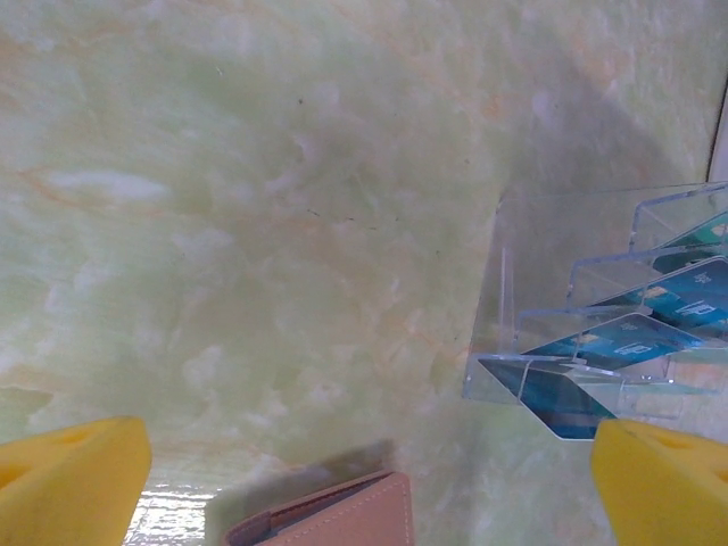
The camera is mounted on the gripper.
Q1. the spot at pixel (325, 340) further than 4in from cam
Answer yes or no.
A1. yes

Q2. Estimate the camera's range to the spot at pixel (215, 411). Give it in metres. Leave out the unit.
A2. 0.151

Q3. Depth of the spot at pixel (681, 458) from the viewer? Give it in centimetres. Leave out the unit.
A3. 7.1

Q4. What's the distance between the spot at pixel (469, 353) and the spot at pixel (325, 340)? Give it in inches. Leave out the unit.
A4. 3.4

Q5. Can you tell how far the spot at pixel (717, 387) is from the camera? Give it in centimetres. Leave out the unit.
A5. 45.0

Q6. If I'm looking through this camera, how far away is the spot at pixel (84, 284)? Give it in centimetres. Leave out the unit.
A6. 12.6

